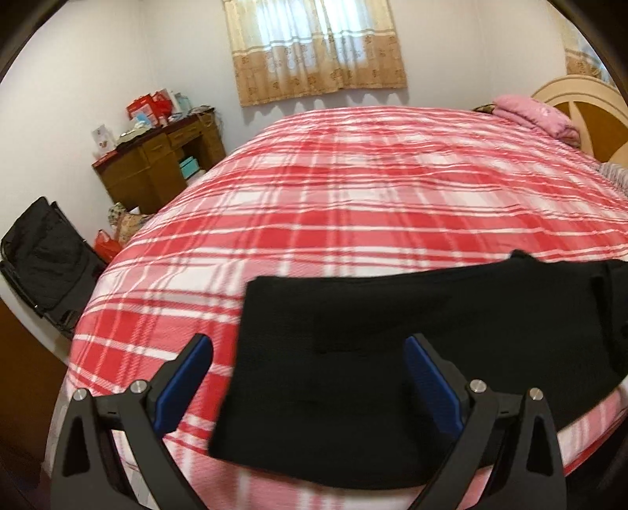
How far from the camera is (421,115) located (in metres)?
0.78

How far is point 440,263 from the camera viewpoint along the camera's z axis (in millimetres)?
195

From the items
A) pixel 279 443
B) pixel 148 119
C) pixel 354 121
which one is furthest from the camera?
pixel 148 119

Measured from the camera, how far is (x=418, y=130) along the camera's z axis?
563 millimetres

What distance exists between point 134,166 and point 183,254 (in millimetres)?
1566

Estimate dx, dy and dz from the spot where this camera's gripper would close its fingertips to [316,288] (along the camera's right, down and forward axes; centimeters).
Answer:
(0.7, -2.0, 3.6)

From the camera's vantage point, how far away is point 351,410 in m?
0.11

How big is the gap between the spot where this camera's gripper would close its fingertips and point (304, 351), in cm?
1.8

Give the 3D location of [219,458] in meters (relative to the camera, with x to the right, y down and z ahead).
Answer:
(-0.048, 0.106, 0.095)

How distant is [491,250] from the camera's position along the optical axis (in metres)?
0.20

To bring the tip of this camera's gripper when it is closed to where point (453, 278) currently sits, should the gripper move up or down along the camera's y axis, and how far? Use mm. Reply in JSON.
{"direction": "up", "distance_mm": 26}

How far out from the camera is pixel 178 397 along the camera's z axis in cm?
7.0

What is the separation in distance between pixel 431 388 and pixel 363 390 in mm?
51

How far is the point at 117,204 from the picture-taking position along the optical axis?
4.569 ft

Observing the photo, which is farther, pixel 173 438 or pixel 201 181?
pixel 201 181

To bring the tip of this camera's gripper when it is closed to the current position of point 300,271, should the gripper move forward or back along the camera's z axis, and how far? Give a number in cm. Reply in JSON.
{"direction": "forward", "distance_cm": 7.3}

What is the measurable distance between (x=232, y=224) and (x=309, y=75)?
82.73 inches

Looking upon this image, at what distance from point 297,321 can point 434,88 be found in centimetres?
246.4

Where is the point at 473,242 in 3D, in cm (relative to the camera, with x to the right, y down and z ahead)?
(17.7, -2.6, 20.9)

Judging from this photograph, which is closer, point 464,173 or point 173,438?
point 173,438

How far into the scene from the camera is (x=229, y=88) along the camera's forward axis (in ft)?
5.79

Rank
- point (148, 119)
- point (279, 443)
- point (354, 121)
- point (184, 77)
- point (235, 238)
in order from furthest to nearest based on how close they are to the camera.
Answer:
point (184, 77) > point (148, 119) > point (354, 121) > point (235, 238) > point (279, 443)

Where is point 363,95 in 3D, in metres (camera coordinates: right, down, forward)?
(0.514, -1.554, 1.727)

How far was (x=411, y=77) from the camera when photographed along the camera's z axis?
149.7cm

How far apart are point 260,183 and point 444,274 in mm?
296

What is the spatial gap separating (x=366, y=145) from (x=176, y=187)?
4.989ft

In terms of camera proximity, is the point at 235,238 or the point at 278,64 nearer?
the point at 235,238
